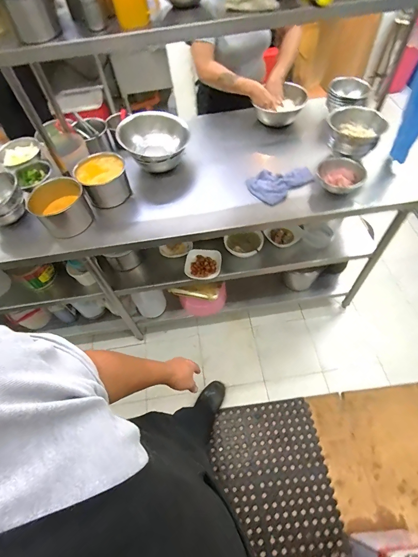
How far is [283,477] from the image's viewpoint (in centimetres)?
135.0

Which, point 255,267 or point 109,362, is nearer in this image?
point 109,362

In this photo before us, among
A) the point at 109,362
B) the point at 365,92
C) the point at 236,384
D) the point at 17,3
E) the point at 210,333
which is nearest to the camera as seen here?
the point at 109,362

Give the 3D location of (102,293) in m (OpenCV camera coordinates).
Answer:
(-0.510, 0.073, 1.443)

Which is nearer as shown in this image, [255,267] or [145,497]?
[145,497]

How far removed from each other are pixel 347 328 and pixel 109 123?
1.590 meters

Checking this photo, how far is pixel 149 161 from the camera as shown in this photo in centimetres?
108.2

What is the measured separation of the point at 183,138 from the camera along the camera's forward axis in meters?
1.171

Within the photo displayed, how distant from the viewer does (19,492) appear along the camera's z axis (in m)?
0.162

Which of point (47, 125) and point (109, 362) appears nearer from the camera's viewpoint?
point (109, 362)

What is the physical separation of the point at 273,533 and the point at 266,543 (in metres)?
0.047

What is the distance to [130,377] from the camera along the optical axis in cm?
53.5

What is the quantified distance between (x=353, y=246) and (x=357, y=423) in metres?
0.897

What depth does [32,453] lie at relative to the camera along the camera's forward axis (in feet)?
0.584

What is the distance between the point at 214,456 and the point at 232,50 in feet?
5.819

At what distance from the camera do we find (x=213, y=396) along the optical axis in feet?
4.898

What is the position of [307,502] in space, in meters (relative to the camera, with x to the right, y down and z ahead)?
(0.427, 0.967, 1.298)

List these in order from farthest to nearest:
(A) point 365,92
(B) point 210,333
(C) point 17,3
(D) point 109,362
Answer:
(B) point 210,333 → (A) point 365,92 → (C) point 17,3 → (D) point 109,362

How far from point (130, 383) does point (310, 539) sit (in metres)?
1.247

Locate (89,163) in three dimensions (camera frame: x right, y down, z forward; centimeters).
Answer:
(-43.3, -41.6, 108.7)

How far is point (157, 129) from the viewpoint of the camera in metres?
1.158

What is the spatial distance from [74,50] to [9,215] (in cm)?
58.1

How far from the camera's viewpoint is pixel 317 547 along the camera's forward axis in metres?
1.222
